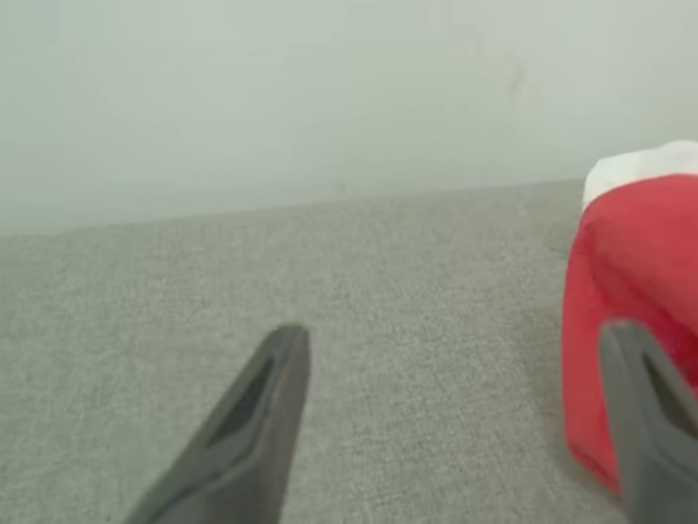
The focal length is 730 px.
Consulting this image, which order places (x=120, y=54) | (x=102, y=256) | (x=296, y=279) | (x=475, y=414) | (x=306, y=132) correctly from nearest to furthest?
(x=475, y=414), (x=296, y=279), (x=102, y=256), (x=120, y=54), (x=306, y=132)

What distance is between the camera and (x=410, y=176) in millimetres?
508

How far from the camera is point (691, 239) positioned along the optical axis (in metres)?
0.172

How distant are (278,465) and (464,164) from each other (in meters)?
0.444

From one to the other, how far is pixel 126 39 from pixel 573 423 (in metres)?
0.348

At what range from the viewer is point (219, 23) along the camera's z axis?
0.436 m

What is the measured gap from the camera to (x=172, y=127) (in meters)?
0.460

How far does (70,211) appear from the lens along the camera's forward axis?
47.2 cm

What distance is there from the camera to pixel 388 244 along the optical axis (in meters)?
0.301

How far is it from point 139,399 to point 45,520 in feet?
0.146

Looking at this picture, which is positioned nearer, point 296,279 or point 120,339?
point 120,339

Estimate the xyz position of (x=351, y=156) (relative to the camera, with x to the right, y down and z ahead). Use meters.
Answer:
(0.003, -0.070, 0.493)

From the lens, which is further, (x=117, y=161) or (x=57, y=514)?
(x=117, y=161)

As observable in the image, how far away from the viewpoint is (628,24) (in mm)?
484

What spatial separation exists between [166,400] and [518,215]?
0.181 metres

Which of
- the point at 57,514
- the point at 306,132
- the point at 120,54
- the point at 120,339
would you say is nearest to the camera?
the point at 57,514

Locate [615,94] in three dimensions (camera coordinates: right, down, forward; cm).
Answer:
(19.2, -12.1, 50.8)

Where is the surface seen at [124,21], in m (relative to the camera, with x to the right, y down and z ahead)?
(-0.122, -0.132, 0.426)

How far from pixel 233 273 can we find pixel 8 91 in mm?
232

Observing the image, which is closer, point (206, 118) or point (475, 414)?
point (475, 414)

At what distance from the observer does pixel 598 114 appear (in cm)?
51.4

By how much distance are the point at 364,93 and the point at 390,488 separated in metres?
0.333

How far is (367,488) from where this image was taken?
0.608ft
